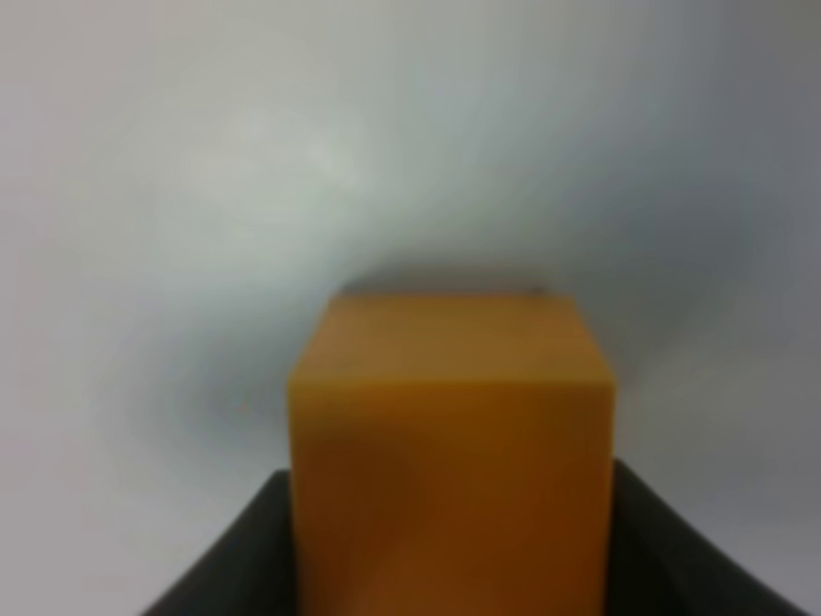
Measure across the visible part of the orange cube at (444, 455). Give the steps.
Actual span: about 4.3 cm
Edges: (290, 455), (611, 455)
Span in the image = 611 - 290 = 321 px
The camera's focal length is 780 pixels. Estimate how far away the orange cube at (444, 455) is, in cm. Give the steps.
Distance = focal length * actual span / span in the image = 780 * 4.3 / 321 = 10.4 cm
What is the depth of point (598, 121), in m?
0.119
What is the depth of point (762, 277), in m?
0.124
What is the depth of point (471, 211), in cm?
12.4
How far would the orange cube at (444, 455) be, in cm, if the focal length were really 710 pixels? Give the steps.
Distance = focal length * actual span / span in the image = 710 * 4.3 / 321 = 9.5 cm
